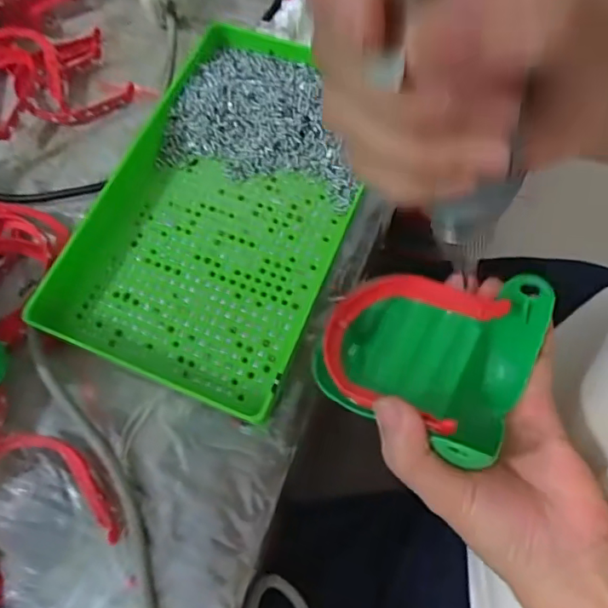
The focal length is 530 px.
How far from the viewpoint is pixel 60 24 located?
0.446 meters

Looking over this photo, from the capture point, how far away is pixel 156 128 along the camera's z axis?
35.9cm

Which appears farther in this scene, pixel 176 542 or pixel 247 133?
pixel 247 133

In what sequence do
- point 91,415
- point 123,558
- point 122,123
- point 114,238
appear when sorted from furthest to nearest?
1. point 122,123
2. point 114,238
3. point 91,415
4. point 123,558

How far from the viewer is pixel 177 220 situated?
1.136ft

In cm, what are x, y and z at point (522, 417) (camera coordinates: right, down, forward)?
(10.8, 5.6, 26.5)

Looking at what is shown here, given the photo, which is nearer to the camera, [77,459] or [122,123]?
[77,459]

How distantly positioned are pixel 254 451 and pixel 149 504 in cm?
6.2

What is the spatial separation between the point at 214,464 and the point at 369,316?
0.391ft

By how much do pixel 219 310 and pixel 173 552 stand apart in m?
0.134

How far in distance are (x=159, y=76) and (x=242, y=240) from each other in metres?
0.172

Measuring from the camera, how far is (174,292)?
32.6cm

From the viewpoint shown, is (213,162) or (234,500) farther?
(213,162)

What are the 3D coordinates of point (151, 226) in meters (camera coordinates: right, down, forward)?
(-0.099, -0.050, 0.346)

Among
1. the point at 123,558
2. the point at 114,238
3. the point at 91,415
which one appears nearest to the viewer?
the point at 123,558

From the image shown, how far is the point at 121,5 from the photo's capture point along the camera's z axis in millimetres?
445

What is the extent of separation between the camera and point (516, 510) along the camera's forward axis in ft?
0.759

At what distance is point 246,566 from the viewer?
284 mm

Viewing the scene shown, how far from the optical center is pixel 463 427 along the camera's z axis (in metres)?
0.264

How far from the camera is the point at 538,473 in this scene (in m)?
0.250

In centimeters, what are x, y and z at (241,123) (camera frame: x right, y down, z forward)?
(-4.2, -12.1, 35.9)

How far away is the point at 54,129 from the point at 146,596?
326mm

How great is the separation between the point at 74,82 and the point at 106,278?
18.4 centimetres
